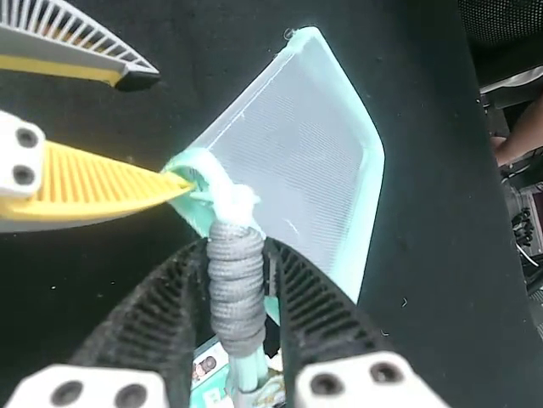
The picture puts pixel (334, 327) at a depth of 3.6 inches.
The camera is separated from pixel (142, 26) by 10.7 inches.
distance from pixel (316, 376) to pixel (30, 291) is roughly 8.6 inches
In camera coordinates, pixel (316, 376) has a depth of 3.1 inches.
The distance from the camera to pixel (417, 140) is 14.9 inches.
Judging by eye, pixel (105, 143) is 10.2 inches from the camera.
